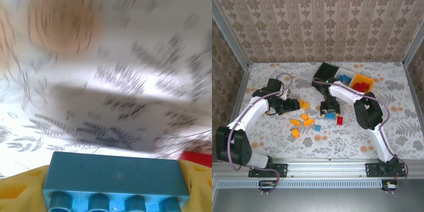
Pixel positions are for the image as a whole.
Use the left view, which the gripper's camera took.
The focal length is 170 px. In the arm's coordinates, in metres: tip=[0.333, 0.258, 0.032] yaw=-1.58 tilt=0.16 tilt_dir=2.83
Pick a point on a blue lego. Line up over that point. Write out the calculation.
Blue lego: at (115, 174)
Where the gripper would land: (114, 171)
Gap right in the picture ≈ 0.001 m
Gap up in the picture ≈ 0.011 m
Picture right, in the arm's axes = (cos(yaw), sin(yaw)) = (cos(-1.58), sin(-1.58)) = (-0.009, -1.000)
Picture up, in the arm's axes = (-sin(yaw), cos(yaw)) = (1.000, -0.009)
Move = gap right × picture right + gap up × picture up = 0.001 × (-0.009, -1.000) + 0.011 × (1.000, -0.009) = (0.011, -0.001) m
Goal = tip + move = (0.333, 0.258) + (0.011, -0.001) = (0.344, 0.257) m
Length of the move = √(0.011² + (-0.001)²) = 0.011 m
Lined up already (within 0.02 m)? 0.011 < 0.02, so yes
